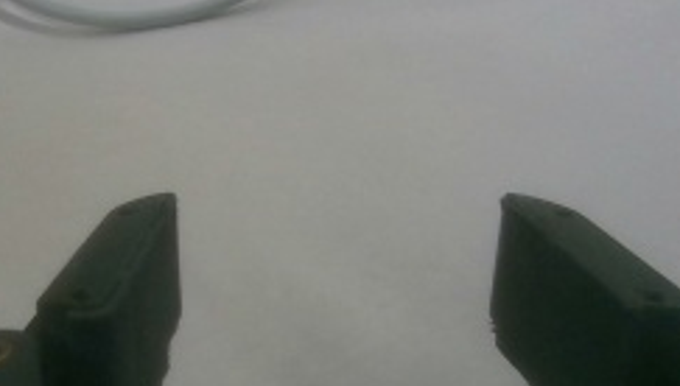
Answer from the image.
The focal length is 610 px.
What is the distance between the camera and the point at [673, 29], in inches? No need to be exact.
10 in.

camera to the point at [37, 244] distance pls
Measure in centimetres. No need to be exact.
Somewhere near 18 cm.

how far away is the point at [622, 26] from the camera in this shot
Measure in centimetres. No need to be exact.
Estimated at 26 cm.

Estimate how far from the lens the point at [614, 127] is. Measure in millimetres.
It's roughly 220 mm from the lens.

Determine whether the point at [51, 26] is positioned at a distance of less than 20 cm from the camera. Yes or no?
No

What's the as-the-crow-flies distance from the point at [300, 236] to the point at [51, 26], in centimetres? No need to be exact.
Roughly 18 cm.

